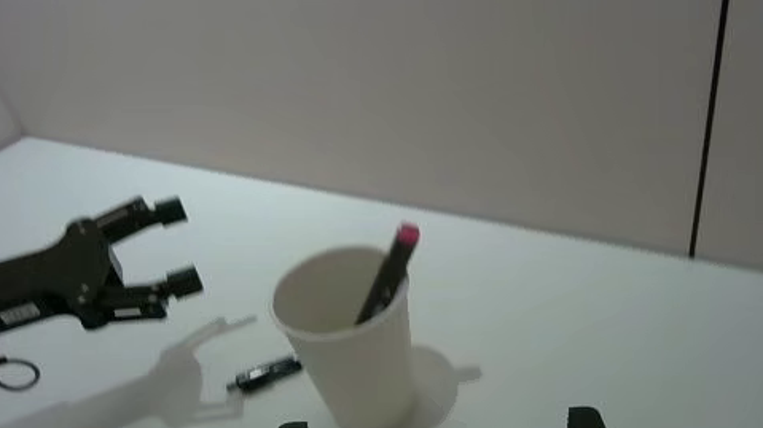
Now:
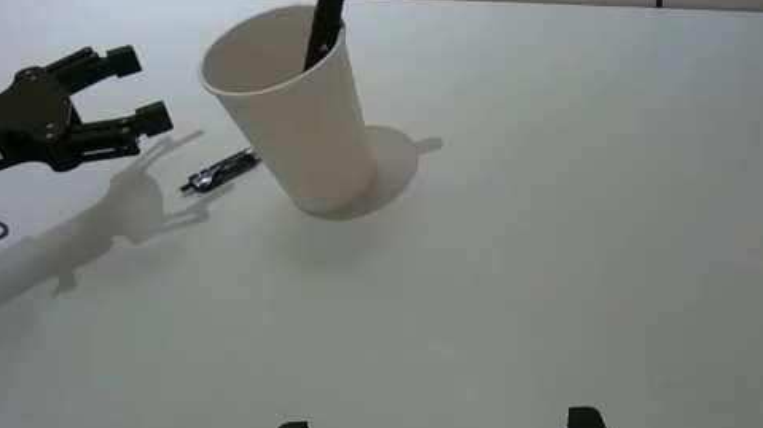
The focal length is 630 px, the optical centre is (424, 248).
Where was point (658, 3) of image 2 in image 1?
[691, 252]
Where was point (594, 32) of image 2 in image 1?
[632, 277]
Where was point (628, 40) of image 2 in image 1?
[664, 291]
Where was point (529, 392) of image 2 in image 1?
out of view
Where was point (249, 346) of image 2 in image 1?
out of view
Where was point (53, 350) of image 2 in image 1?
out of view
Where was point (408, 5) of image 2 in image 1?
[458, 220]
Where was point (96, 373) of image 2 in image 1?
out of view
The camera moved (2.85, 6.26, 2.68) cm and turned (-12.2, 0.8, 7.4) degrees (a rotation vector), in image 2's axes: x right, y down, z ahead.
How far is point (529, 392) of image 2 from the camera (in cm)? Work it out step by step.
Same point in image 1: out of view, so can't triangulate
Depth by eye: about 32.3 cm
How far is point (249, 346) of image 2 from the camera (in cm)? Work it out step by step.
Same point in image 1: out of view, so can't triangulate
Depth by eye: about 37.7 cm
